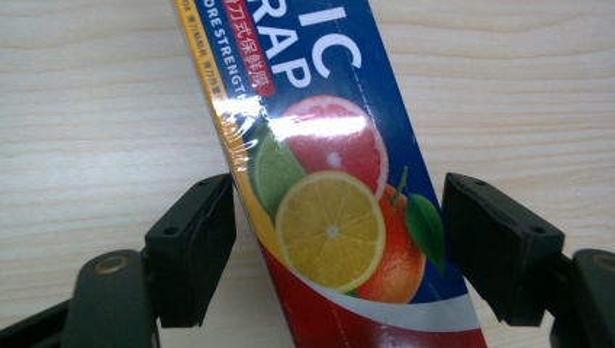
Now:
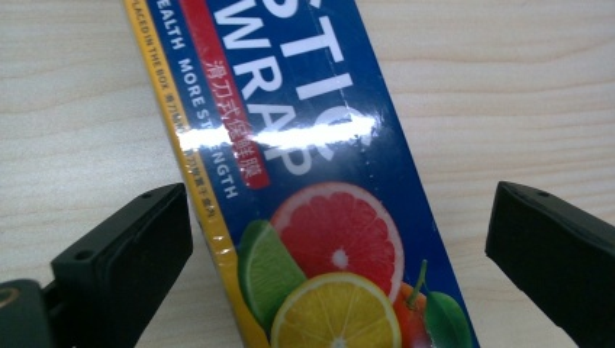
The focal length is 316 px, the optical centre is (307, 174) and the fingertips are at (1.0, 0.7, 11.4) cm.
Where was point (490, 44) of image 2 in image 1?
[467, 13]
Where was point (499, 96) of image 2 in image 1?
[473, 61]
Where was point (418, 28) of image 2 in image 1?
out of view
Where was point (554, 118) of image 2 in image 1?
[523, 84]
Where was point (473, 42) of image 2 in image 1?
[451, 11]
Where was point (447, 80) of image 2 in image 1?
[427, 43]
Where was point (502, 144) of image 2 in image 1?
[475, 104]
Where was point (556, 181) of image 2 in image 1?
[523, 141]
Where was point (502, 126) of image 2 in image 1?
[475, 89]
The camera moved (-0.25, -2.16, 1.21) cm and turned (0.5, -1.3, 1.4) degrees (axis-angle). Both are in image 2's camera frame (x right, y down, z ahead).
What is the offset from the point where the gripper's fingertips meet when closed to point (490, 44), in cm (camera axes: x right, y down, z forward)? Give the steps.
In image 1: (467, 13)
Lens distortion: small
With the camera's turn undone = (467, 13) rotated by (-0.5, 1.3, -1.4) degrees = (471, 11)
Disparity in y = 11 - 44 = -33 px
Pixels from centre = 11 - 174 = -163 px
Depth = (focal length · move down - pixels from centre · move ahead) / disparity = (316 · (-2.16) - (-163) · 1.21) / (-33) = (-682.56 - (-197.23)) / (-33) = -485.33 / (-33) = 14.7 cm
Right of the camera = (x - centre x) · depth / focal length = (490 - 307) · 14.7 / 316 = 8.5 cm
Down from the camera = (y - centre y) · depth / focal length = (44 - 174) · 14.7 / 316 = -6.0 cm
Offset = (right, down, depth) - fingertips = (8.5, -6.0, 14.7) - (1.0, 0.7, 11.4) = (7.5, -6.7, 3.3) cm
Between the fingers? no
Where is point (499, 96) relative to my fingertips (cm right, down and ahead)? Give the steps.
In image 1: (473, 61)
Lens distortion: small
With the camera's turn undone = (473, 61) rotated by (-0.5, 1.3, -1.4) degrees = (479, 59)
Disparity in y = 59 - 96 = -37 px
Pixels from centre = 59 - 174 = -115 px
Depth = (focal length · move down - pixels from centre · move ahead) / disparity = (316 · (-2.16) - (-115) · 1.21) / (-37) = (-682.56 - (-139.15)) / (-37) = -543.41 / (-37) = 14.7 cm
Right of the camera = (x - centre x) · depth / focal length = (499 - 307) · 14.7 / 316 = 8.9 cm
Down from the camera = (y - centre y) · depth / focal length = (96 - 174) · 14.7 / 316 = -3.6 cm
Offset = (right, down, depth) - fingertips = (8.9, -3.6, 14.7) - (1.0, 0.7, 11.4) = (7.9, -4.3, 3.3) cm
Between the fingers? no
